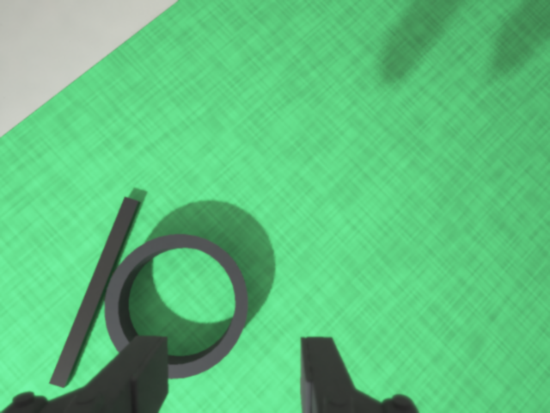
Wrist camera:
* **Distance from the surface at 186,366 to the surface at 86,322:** 7.7 cm
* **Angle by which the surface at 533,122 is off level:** 0°
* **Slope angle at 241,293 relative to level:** 0°
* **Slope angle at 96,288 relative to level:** 0°
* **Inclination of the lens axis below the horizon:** 80°
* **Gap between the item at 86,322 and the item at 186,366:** 0.7 cm
